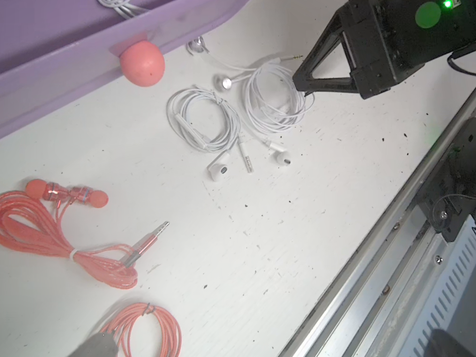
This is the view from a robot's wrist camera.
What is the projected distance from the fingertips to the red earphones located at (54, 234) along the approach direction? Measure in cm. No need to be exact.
10

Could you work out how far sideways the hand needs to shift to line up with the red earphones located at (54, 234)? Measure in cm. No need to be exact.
left 14

